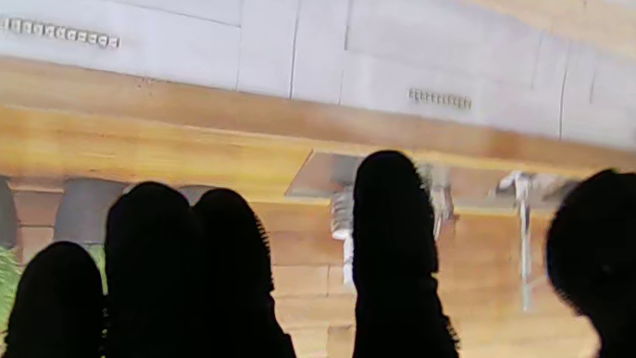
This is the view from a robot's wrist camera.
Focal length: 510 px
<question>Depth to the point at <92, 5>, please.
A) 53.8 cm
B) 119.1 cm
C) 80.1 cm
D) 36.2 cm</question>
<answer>D</answer>
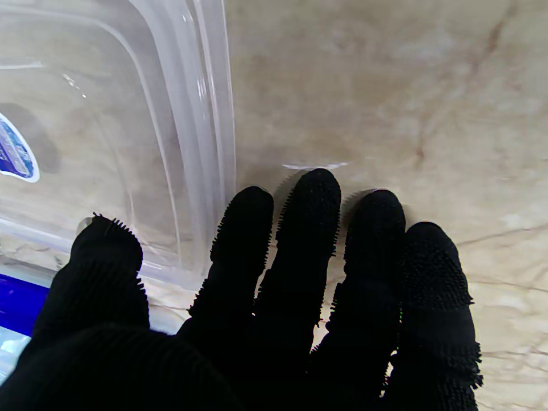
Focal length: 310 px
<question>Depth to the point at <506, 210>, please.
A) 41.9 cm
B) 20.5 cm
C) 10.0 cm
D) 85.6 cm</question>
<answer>C</answer>
